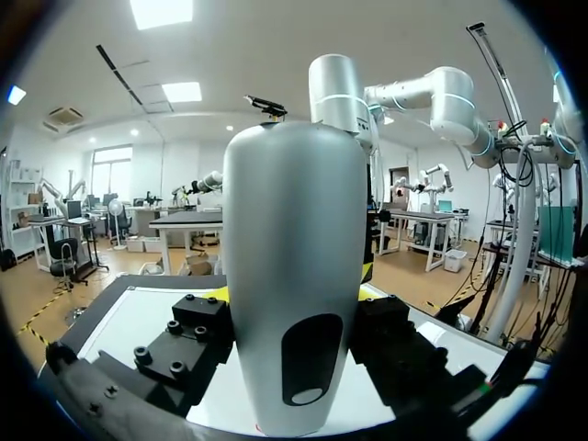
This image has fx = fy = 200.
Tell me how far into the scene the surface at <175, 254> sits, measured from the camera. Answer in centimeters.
276.1
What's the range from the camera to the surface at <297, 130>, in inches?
2.4
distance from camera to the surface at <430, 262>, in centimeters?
212.9
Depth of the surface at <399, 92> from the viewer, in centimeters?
43.9
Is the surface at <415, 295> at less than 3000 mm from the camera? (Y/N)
Y
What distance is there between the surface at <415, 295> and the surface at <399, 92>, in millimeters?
1940
